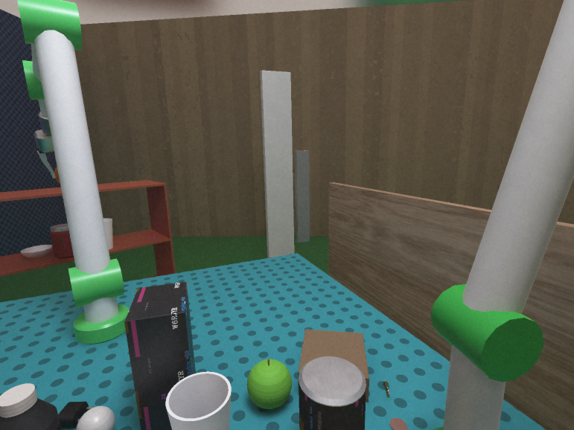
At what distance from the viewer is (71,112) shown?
551 millimetres

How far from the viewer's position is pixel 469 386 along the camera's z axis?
0.957 ft

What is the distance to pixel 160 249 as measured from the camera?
143.9 cm

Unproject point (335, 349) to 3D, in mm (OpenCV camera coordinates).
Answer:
(77, 216, 499)

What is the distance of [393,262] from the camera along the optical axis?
0.822 metres

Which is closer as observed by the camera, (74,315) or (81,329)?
(81,329)

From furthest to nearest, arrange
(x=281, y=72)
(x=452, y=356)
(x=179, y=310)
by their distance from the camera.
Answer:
(x=281, y=72) → (x=179, y=310) → (x=452, y=356)

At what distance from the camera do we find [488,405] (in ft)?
0.944

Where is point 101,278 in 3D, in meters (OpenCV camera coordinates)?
(-0.353, 0.121, 0.587)

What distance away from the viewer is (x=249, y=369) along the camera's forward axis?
515 mm

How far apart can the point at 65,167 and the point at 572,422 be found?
0.937 meters

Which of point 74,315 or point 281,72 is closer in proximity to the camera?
point 74,315

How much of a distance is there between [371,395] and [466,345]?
237mm

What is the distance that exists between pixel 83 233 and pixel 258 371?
410 millimetres

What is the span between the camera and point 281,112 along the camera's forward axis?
1836 millimetres

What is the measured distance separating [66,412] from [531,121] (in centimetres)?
62.1

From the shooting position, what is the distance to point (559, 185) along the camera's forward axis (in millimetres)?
251
